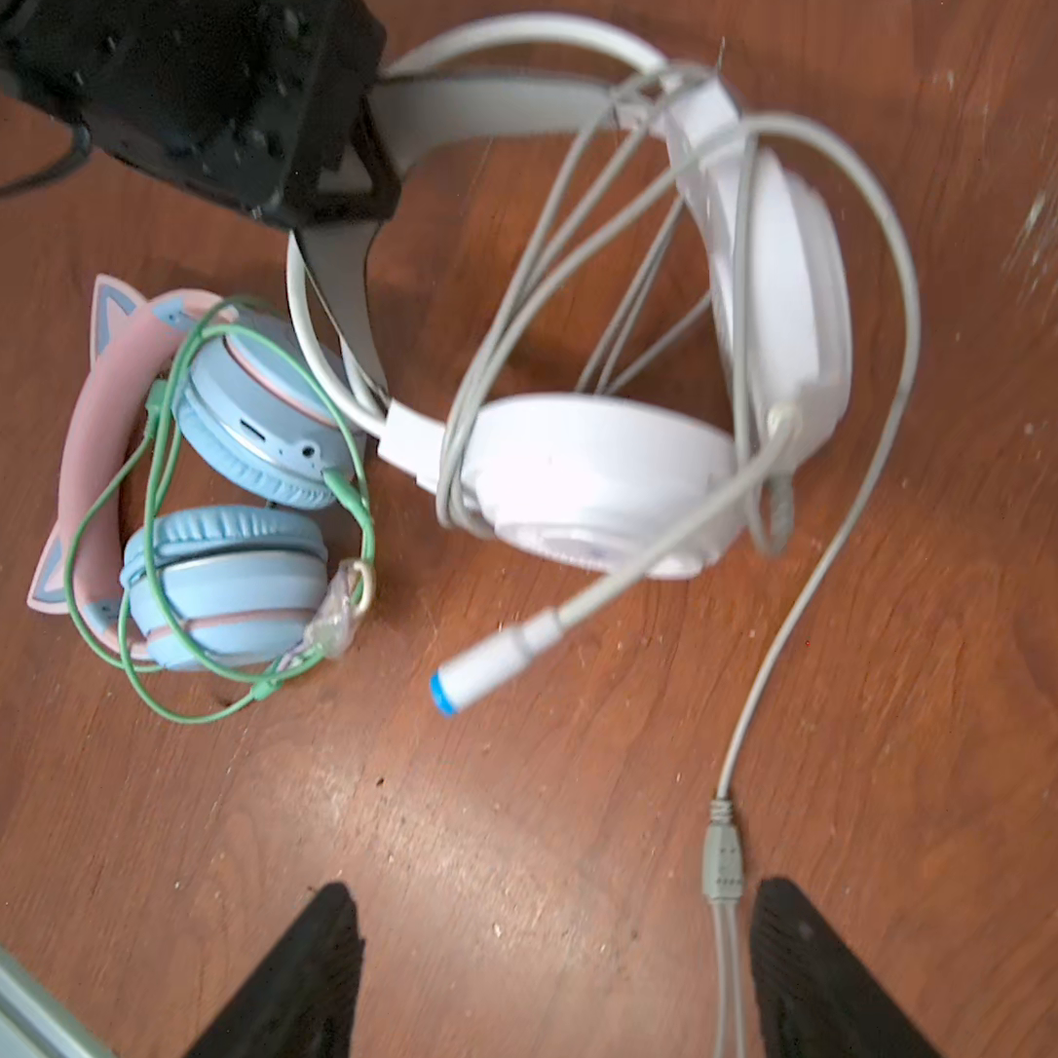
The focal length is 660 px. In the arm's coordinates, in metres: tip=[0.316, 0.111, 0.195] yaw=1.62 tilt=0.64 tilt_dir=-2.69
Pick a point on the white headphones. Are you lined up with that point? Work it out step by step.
White headphones: pixel (597, 477)
Spot straight below the gripper: (675, 725)
Error right in the picture ~ -0.008 m
Error up in the picture ~ 0.077 m
Picture right, in the arm's axes = (cos(yaw), sin(yaw)) = (cos(1.62), sin(1.62)) = (-0.049, 0.999)
Picture up, in the arm's axes = (-sin(yaw), cos(yaw)) = (-0.999, -0.049)
Move = error right * picture right + error up * picture up = -0.008 * (-0.049, 0.999) + 0.077 * (-0.999, -0.049) = (-0.077, -0.012) m
New position = tip + move = (0.316, 0.111) + (-0.077, -0.012) = (0.239, 0.099) m
Distance to move = sqrt((-0.077)**2 + (-0.012)**2) = 0.078 m
Lined up (within 0.02 m)? 0.078 >= 0.02, so no
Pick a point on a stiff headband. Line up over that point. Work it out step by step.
Stiff headband: pixel (497, 106)
Spot straight below the gripper: (675, 725)
Error right in the picture ~ -0.053 m
Error up in the picture ~ 0.221 m
Picture right, in the arm's axes = (cos(yaw), sin(yaw)) = (cos(1.62), sin(1.62)) = (-0.049, 0.999)
Picture up, in the arm's axes = (-sin(yaw), cos(yaw)) = (-0.999, -0.049)
Move = error right * picture right + error up * picture up = -0.053 * (-0.049, 0.999) + 0.221 * (-0.999, -0.049) = (-0.218, -0.064) m
New position = tip + move = (0.316, 0.111) + (-0.218, -0.064) = (0.098, 0.047) m
Distance to move = sqrt((-0.218)**2 + (-0.064)**2) = 0.227 m
Already lined up (within 0.02 m)? 0.227 >= 0.02, so no
